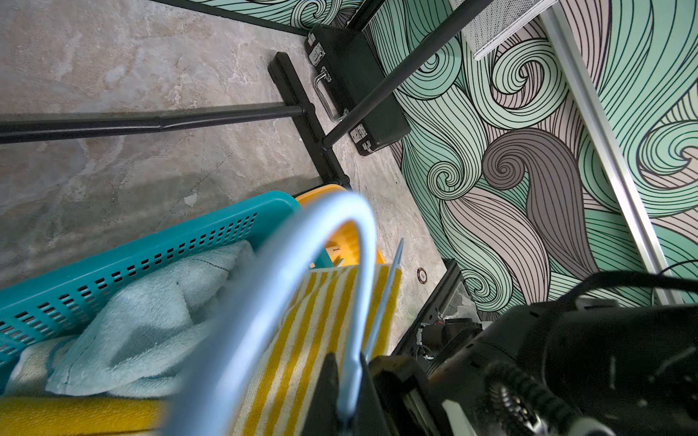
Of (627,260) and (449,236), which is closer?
(627,260)

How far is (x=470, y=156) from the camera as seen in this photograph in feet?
2.197

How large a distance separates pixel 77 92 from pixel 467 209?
0.814 m

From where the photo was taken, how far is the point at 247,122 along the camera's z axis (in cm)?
43.7

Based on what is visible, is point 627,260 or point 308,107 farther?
point 627,260

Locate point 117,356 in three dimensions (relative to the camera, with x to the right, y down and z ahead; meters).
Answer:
(-0.163, 0.090, 0.176)

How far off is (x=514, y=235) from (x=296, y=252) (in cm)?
78.0

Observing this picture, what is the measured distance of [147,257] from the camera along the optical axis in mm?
220

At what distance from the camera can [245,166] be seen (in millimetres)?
412

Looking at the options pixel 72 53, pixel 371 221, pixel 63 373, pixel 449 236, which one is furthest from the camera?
pixel 449 236

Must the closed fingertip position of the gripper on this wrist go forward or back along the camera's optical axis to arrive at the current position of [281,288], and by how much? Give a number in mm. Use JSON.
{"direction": "back", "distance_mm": 43}

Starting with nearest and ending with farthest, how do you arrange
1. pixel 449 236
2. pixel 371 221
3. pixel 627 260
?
pixel 371 221, pixel 627 260, pixel 449 236

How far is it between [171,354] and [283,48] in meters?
0.587

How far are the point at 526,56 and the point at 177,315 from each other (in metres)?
0.758

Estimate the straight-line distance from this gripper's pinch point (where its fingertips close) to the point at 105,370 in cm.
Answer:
18.5

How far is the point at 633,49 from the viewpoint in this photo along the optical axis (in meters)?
0.448

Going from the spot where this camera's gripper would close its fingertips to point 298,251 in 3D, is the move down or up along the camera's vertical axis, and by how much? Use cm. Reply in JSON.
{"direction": "up", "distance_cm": 4.5}

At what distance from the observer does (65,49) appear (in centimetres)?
29.9

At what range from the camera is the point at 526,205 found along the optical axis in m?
0.629

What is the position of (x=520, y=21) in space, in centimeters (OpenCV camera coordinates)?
(34.2, -36.8, 47.6)

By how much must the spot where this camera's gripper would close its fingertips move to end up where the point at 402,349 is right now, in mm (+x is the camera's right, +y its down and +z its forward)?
(121, 197, 414)

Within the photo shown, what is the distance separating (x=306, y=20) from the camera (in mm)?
634

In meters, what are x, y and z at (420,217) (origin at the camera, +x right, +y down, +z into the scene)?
(0.225, -0.013, 0.730)

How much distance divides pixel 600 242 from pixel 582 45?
399 mm

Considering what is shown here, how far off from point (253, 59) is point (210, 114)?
18.7 centimetres

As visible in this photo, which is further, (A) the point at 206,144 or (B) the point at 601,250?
(B) the point at 601,250

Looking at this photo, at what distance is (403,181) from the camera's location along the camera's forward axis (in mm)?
728
